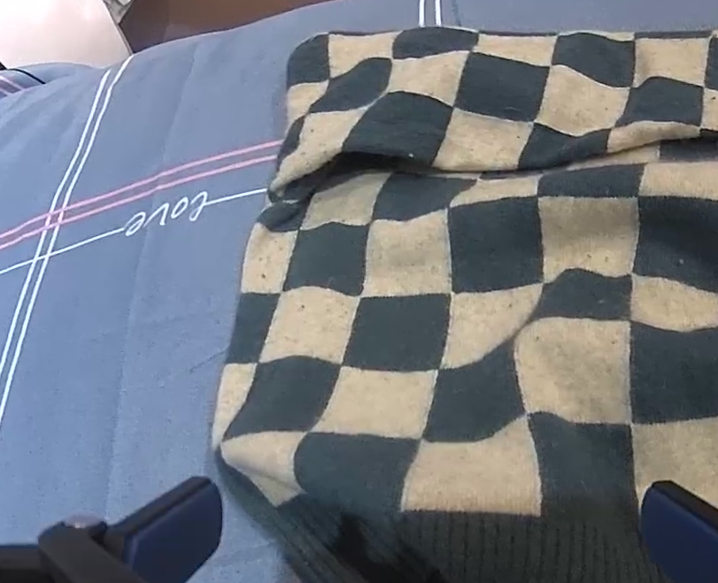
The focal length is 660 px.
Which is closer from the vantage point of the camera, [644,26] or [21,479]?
[21,479]

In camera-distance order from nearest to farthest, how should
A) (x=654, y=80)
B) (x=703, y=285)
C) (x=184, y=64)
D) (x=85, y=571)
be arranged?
1. (x=85, y=571)
2. (x=703, y=285)
3. (x=654, y=80)
4. (x=184, y=64)

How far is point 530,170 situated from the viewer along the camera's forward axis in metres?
0.357

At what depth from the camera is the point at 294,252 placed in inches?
14.73

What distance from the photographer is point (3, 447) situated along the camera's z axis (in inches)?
14.88

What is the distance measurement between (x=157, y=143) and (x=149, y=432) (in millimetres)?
259

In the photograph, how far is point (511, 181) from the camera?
32.6cm

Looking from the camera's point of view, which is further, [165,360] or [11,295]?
[11,295]

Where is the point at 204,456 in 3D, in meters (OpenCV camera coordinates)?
(-0.079, 0.082, 0.319)

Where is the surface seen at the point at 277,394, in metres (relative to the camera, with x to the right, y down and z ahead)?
(-0.039, 0.048, 0.306)

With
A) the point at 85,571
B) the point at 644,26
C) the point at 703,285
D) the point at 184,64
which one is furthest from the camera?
the point at 184,64

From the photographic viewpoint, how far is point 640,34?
383 mm

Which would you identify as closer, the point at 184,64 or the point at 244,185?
the point at 244,185

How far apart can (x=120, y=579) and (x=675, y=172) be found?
280mm

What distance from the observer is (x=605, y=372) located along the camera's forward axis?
24.0 cm

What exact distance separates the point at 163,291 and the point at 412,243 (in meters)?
0.171

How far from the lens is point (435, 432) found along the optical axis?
260 millimetres

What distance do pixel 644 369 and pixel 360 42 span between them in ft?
0.994

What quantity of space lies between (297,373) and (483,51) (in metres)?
0.238

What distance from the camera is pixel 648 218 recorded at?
28.0cm

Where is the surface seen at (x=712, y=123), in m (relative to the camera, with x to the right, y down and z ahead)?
(0.184, -0.092, 0.305)

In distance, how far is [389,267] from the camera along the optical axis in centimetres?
34.3

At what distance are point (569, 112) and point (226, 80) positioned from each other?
0.982ft
